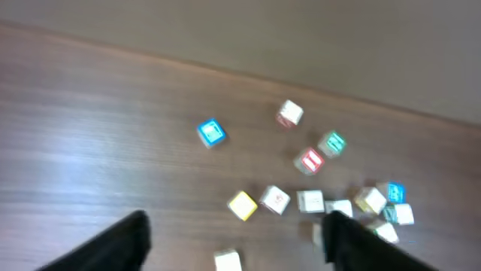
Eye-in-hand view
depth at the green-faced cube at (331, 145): 409 millimeters
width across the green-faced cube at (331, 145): 39 millimeters
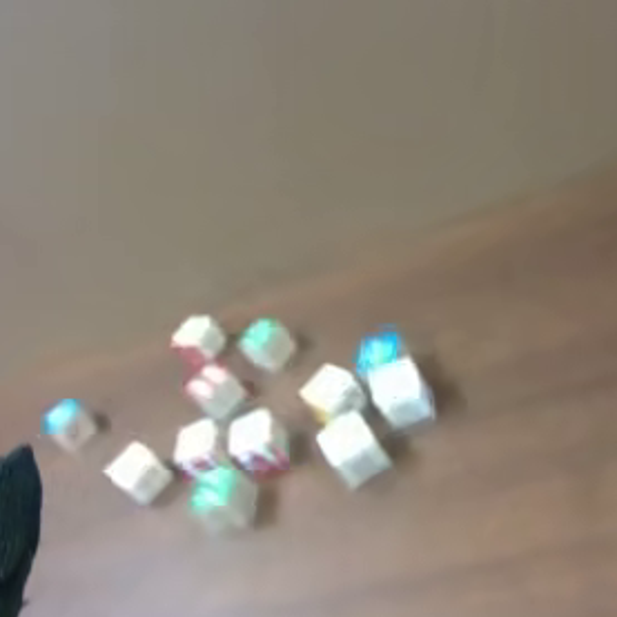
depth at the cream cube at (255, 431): 507 millimeters
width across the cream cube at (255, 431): 42 millimeters
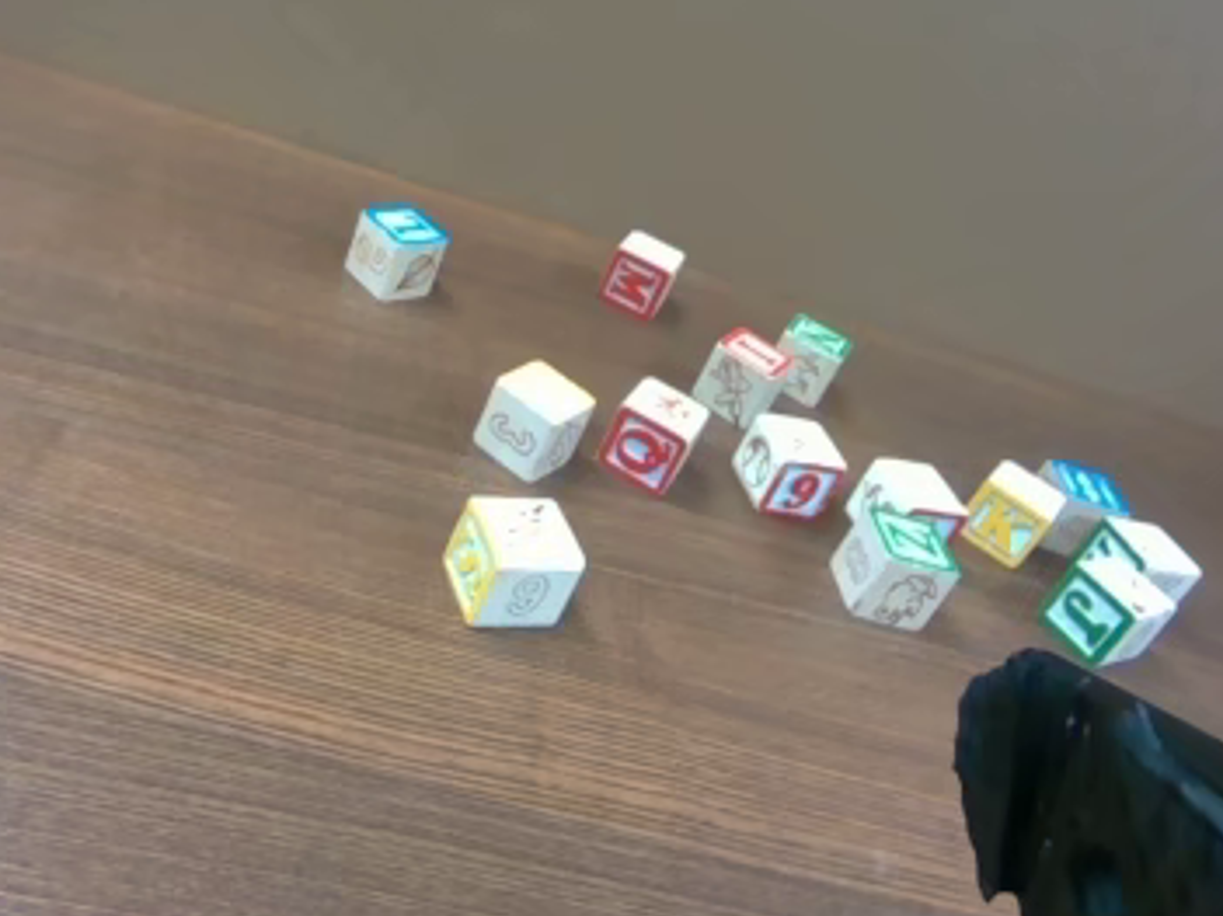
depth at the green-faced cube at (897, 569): 406 millimeters
